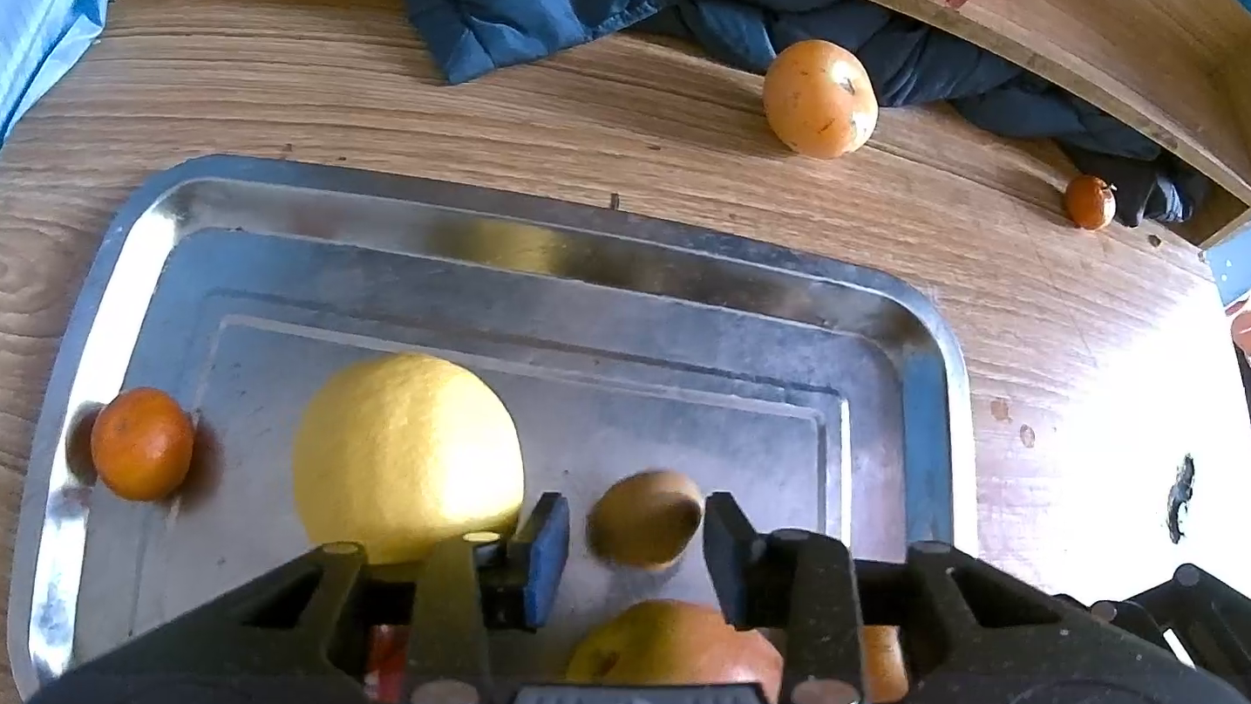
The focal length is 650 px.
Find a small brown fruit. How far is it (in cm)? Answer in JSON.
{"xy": [645, 520], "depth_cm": 16.5}
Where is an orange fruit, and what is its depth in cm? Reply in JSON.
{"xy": [819, 107], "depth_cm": 21.7}
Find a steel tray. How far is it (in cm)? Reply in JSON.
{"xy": [540, 209], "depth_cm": 19.7}
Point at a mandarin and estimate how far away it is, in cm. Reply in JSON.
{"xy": [140, 442], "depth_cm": 13.6}
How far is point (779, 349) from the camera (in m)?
0.210
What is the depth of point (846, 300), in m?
0.212
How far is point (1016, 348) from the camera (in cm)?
23.6
